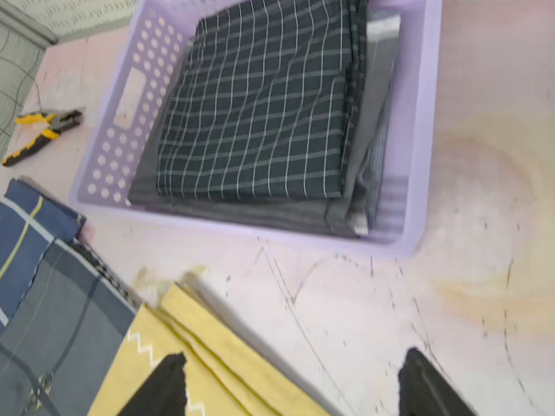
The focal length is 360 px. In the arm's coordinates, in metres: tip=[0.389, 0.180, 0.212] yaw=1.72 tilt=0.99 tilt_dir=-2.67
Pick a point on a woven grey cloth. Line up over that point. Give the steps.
Woven grey cloth: at (62, 337)
Where the gripper would land: (408, 361)
Offset right in the picture ≈ -0.385 m
Offset up in the picture ≈ 0.020 m
Picture right, in the arm's axes = (cos(yaw), sin(yaw)) = (cos(1.72), sin(1.72)) = (-0.149, 0.989)
Picture up, in the arm's axes = (-sin(yaw), cos(yaw)) = (-0.989, -0.149)
Move = offset right × picture right + offset up × picture up = -0.385 × (-0.149, 0.989) + 0.020 × (-0.989, -0.149) = (0.038, -0.384) m
Target = tip + move = (0.389, 0.180) + (0.038, -0.384) = (0.427, -0.204) m
Length of the move = √(0.038² + (-0.384)²) = 0.386 m
Already lined up (within 0.02 m)? 0.386 ≥ 0.02, so no
